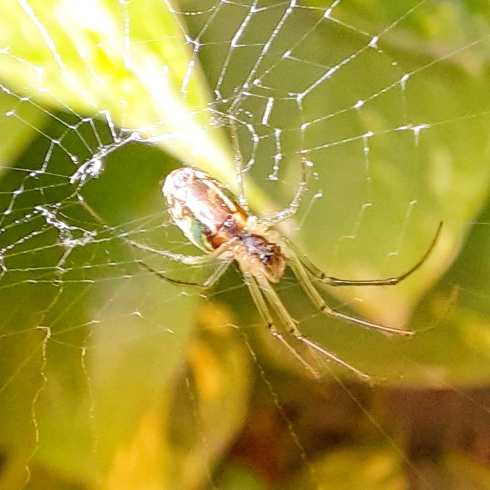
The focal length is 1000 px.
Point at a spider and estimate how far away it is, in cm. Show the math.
Position in the image: (255, 254)
Endpoints: (163, 191), (410, 334)
Apparent span = √((410 - 163)² + (334 - 191)²) = 285 px
Physical span ≈ 1.2 cm
Distance from the camera = focal length × physical span / apparent span = 1000 × 1.2 / 285 = 4.2 cm
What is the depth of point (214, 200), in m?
0.04
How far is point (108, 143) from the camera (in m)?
0.04
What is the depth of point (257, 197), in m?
0.04
